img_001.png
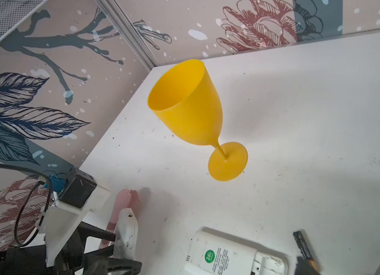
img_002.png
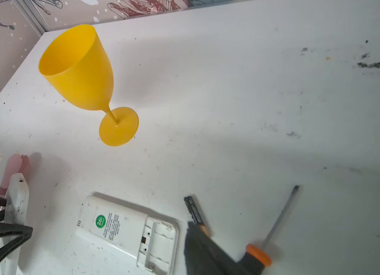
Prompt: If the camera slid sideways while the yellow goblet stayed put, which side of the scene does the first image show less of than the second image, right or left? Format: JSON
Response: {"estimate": "right"}

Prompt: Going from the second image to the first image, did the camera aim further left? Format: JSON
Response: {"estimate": "yes"}

